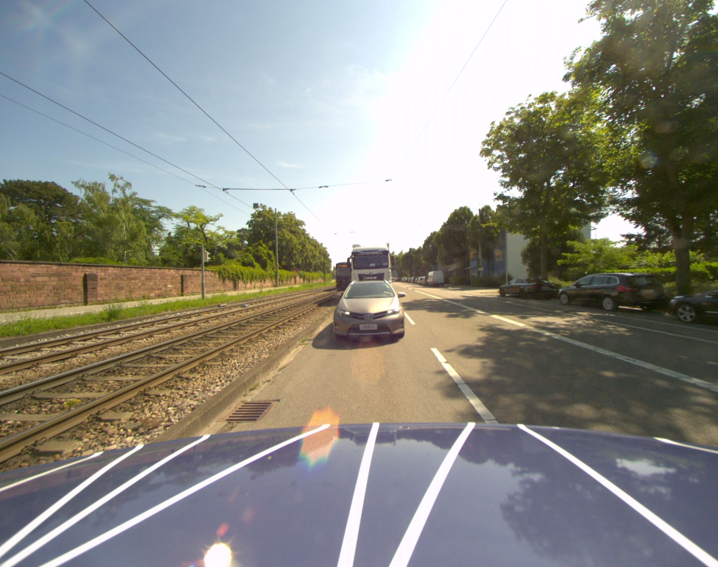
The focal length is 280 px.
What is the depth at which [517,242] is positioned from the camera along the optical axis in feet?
120

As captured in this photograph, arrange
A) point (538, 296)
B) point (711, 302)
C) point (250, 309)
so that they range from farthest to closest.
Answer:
point (538, 296) → point (250, 309) → point (711, 302)

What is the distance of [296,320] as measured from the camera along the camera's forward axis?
37.0ft

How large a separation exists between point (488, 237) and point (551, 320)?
28917mm

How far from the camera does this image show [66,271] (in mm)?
14133

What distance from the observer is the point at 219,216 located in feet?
166

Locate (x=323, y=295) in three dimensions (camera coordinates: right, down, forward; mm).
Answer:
(-3292, 1122, 27466)

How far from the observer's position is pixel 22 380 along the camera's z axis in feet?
17.7

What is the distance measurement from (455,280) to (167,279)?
4090cm

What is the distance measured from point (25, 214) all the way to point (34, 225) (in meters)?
1.26

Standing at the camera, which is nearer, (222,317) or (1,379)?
(1,379)

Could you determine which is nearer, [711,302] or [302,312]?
[711,302]

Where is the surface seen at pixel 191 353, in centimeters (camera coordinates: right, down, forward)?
(-383, 162, 678)

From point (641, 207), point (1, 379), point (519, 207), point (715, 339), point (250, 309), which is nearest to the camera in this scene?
point (1, 379)

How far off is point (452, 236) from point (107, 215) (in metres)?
45.4

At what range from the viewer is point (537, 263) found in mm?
26455

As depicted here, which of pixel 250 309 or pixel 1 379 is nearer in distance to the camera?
pixel 1 379

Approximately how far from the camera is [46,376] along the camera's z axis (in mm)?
5449

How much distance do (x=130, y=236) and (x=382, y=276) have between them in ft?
110

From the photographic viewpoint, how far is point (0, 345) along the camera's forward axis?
7.14 meters

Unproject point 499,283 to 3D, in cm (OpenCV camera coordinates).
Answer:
(1895, 1, 3663)

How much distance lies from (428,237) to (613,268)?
164 feet

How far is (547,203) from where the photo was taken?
20.5 metres
